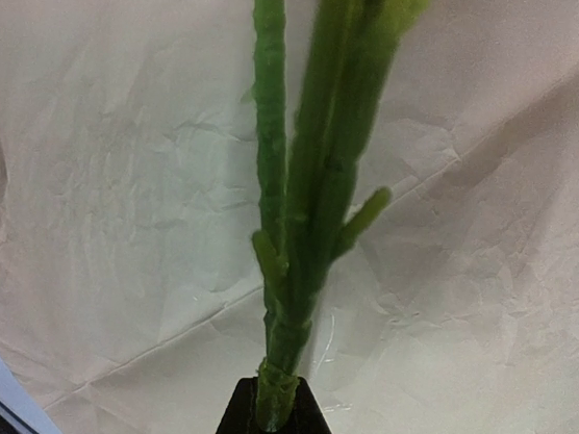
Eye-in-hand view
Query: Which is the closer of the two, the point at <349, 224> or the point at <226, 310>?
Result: point at <349, 224>
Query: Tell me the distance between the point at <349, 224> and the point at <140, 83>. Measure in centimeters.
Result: 10.0
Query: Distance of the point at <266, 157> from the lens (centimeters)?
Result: 12.4
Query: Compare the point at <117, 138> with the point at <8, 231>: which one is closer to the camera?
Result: point at <117, 138>
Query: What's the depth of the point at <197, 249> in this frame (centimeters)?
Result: 14.4
